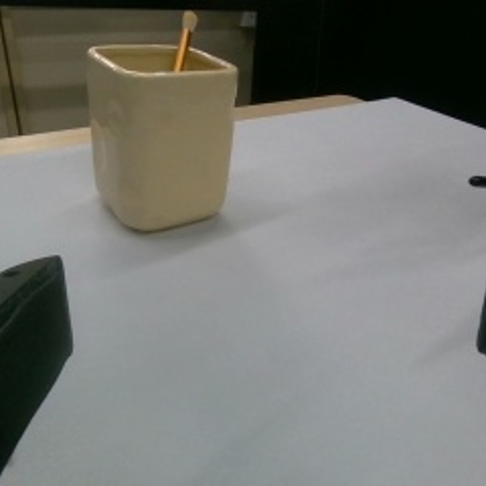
Does a 6.4 centimetres opening suffice to grasp the cup near (163,138) across its width? (yes/no)

no

please estimate depth for the cup near (163,138)

26.9 centimetres

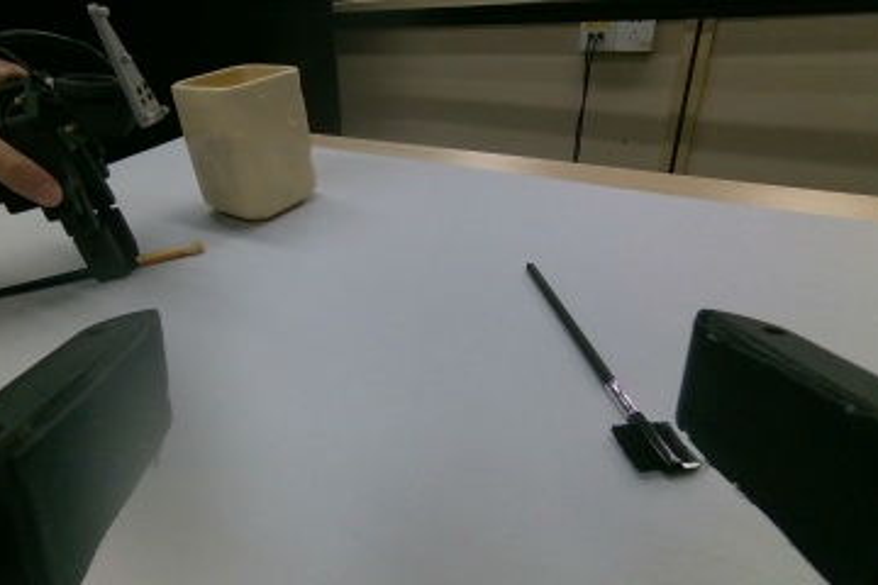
Does a 20 centimetres opening suffice to grasp the cream cup near (247,140) across its width? (yes/no)

yes

please estimate depth for the cream cup near (247,140)

40.2 centimetres

